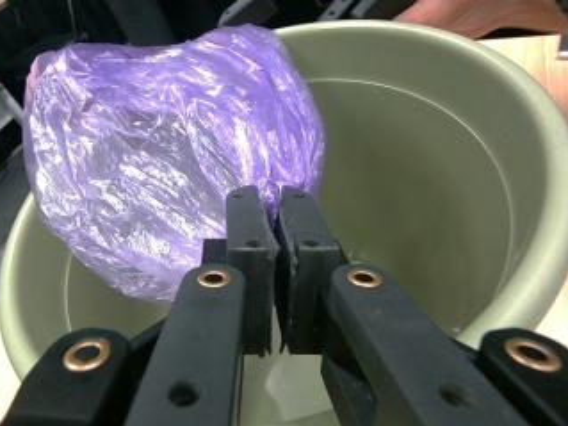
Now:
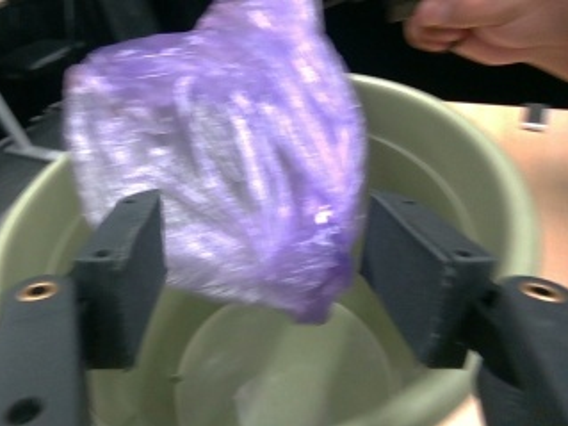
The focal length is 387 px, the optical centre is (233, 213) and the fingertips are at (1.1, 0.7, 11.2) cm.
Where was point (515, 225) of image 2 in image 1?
[554, 161]
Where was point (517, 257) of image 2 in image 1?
[559, 197]
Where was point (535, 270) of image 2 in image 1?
out of view
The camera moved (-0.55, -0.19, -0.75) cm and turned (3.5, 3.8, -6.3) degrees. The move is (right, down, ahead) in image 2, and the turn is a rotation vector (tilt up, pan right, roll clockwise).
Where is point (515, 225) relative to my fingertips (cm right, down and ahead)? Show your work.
Match in image 1: (554, 161)
Lens distortion: small
Corrected for the turn = (554, 161) rotated by (-3.5, -3.8, 6.3) degrees = (514, 219)
Shift in y = 219 - 225 = -6 px, too small to triangulate
Depth ≈ 12.6 cm
Right of the camera = (x - centre x) × depth / focal length = (515 - 233) × 12.6 / 387 = 9.2 cm
Down from the camera = (y - centre y) × depth / focal length = (225 - 213) × 12.6 / 387 = 0.4 cm
Offset = (right, down, depth) - fingertips = (9.2, 0.4, 12.6) - (1.1, 0.7, 11.2) = (8.1, -0.3, 1.4) cm
If I closed now, would that point be between the fingertips? no
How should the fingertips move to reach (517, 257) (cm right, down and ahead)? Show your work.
Match in image 1: (559, 197)
Lens distortion: small
Corrected for the turn = (559, 197) rotated by (-3.5, -3.8, 6.3) degrees = (517, 254)
Shift in y = 254 - 257 = -3 px, too small to triangulate
Depth ≈ 11.5 cm
Right of the camera = (x - centre x) × depth / focal length = (517 - 233) × 11.5 / 387 = 8.4 cm
Down from the camera = (y - centre y) × depth / focal length = (257 - 213) × 11.5 / 387 = 1.3 cm
Offset = (right, down, depth) - fingertips = (8.4, 1.3, 11.5) - (1.1, 0.7, 11.2) = (7.3, 0.6, 0.3) cm
If I closed now, would that point be between the fingertips? no
